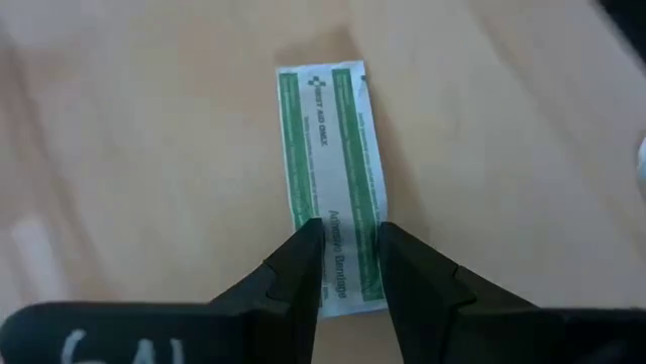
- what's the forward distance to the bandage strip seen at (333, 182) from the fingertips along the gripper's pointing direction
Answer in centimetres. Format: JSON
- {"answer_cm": 1.4}
